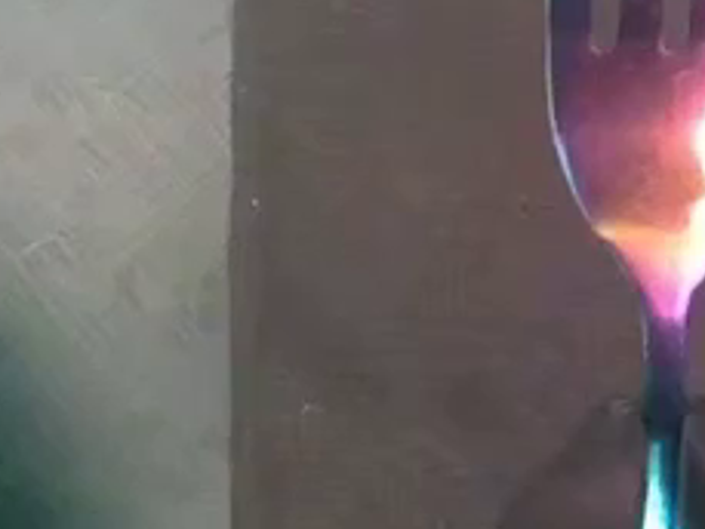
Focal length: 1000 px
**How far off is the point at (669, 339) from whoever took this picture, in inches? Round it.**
That's 4 inches.

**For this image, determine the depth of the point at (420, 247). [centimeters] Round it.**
13 centimeters.

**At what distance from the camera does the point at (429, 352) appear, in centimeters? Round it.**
That's 13 centimeters.

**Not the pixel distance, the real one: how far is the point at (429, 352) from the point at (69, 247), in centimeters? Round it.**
About 5 centimeters apart.

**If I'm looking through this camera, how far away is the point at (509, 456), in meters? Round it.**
Somewhere near 0.13 meters.

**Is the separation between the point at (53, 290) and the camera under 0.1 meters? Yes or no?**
No

